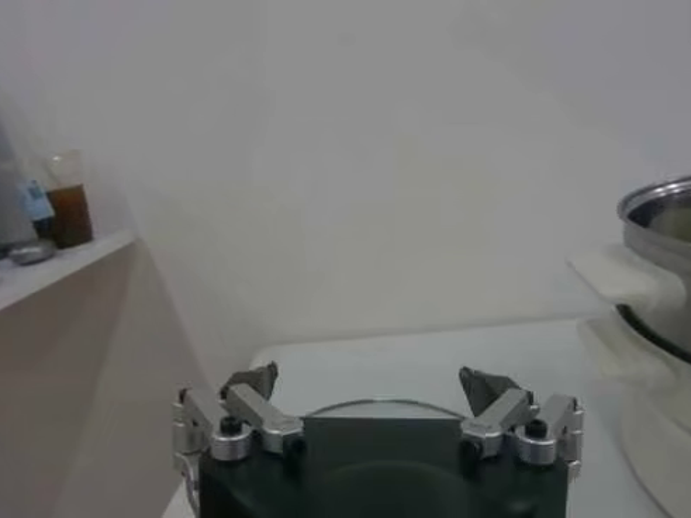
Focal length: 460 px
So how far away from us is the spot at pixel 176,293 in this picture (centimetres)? Around 72.5 centimetres.
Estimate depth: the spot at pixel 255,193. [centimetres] Around 66.2 centimetres.
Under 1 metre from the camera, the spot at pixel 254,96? Yes.
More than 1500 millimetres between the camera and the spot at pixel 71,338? No.
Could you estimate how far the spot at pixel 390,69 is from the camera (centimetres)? Around 59.2 centimetres.
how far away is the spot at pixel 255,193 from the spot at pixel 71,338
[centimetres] Around 41.8 centimetres.
